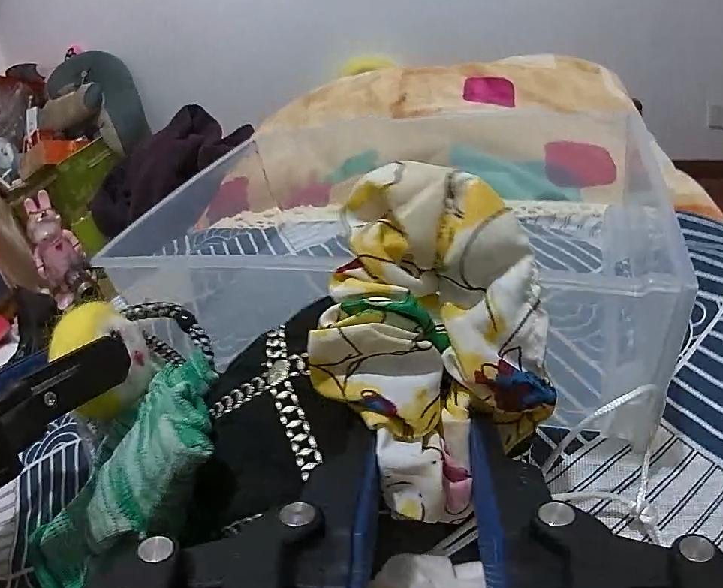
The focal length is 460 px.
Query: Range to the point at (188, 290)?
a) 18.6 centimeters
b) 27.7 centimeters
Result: a
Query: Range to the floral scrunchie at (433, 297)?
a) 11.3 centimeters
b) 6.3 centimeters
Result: a
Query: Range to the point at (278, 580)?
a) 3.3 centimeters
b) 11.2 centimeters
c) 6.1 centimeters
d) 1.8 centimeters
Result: c
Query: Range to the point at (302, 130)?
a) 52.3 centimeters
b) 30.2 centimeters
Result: b
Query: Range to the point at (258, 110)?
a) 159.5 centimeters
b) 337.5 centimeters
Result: a
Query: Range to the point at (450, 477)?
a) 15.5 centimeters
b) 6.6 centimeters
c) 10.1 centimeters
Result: c
